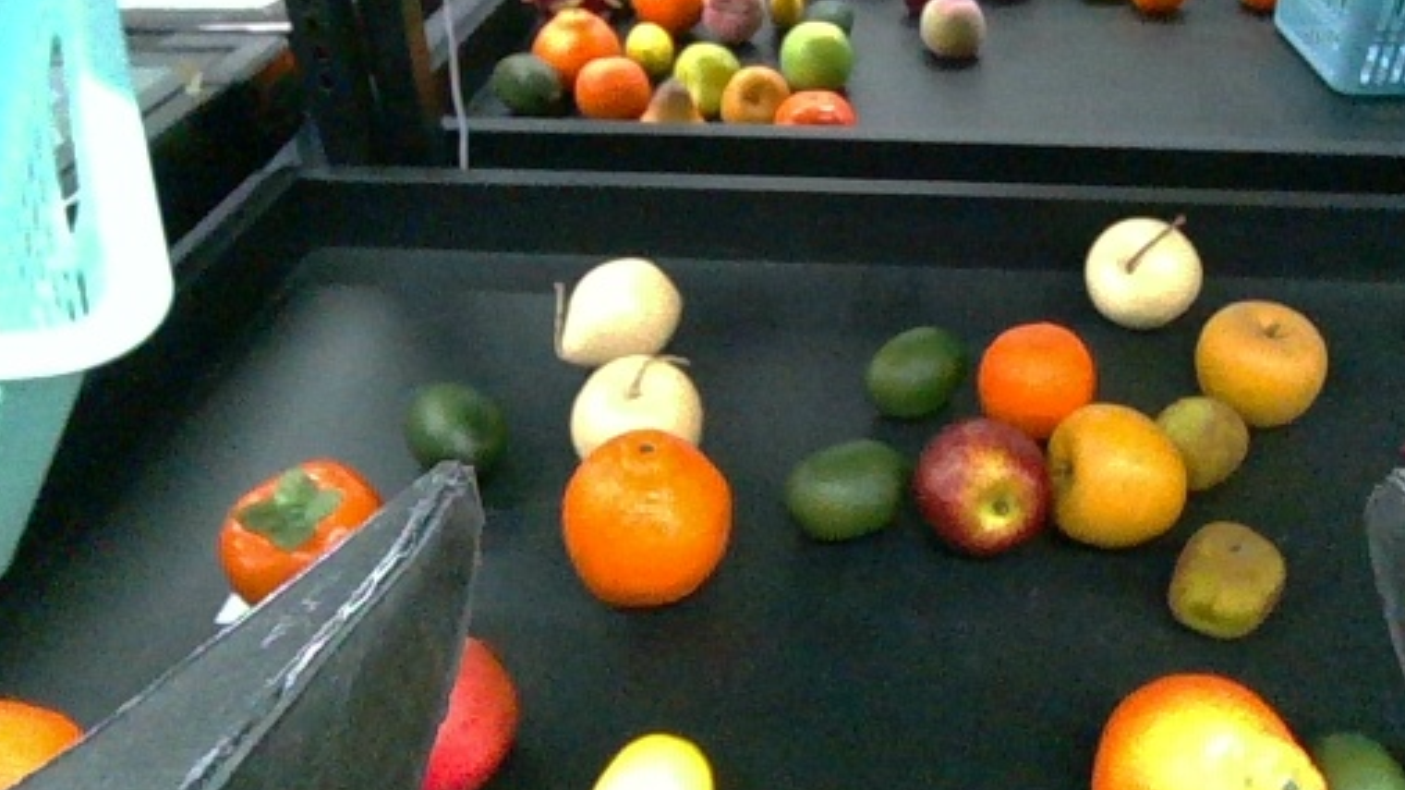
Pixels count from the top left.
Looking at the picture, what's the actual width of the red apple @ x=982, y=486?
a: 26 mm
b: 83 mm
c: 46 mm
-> b
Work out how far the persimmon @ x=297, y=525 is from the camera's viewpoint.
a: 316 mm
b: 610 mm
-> b
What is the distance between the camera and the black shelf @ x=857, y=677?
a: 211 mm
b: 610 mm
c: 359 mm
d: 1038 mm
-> b
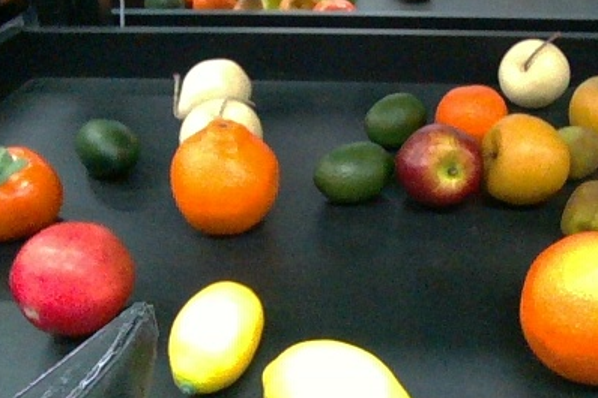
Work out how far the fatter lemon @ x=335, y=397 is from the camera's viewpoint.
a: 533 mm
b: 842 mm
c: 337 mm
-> c
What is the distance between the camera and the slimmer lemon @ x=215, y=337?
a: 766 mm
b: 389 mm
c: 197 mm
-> b
